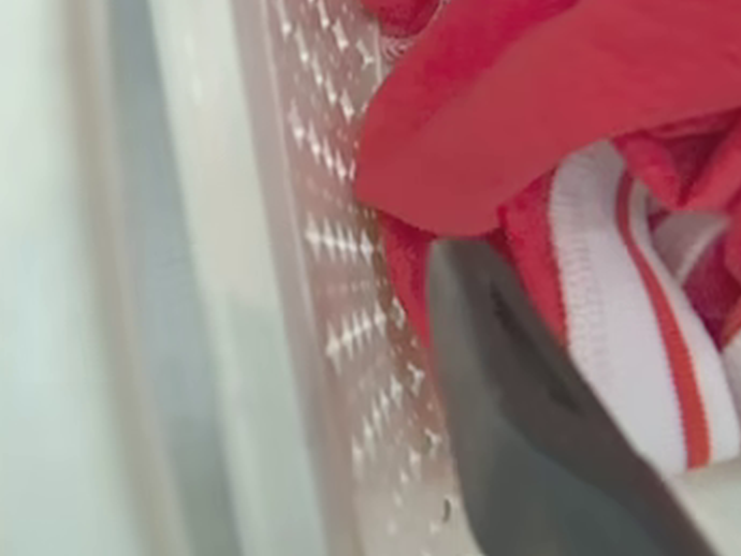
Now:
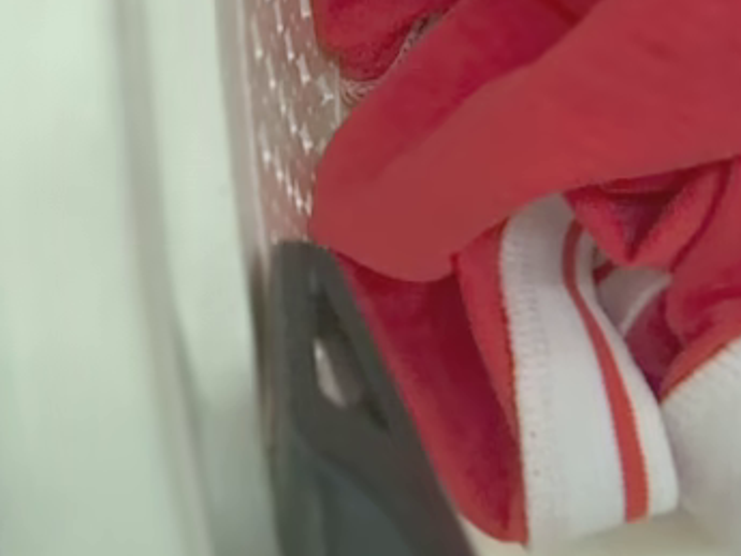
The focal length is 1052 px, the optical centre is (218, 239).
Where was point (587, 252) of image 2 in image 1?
moved
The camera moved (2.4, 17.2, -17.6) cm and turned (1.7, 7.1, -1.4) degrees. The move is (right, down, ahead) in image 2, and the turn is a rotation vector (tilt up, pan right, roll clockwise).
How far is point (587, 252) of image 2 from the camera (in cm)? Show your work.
Match in image 1: it moved, so can't triangulate
Estimated depth ≈ 15.6 cm
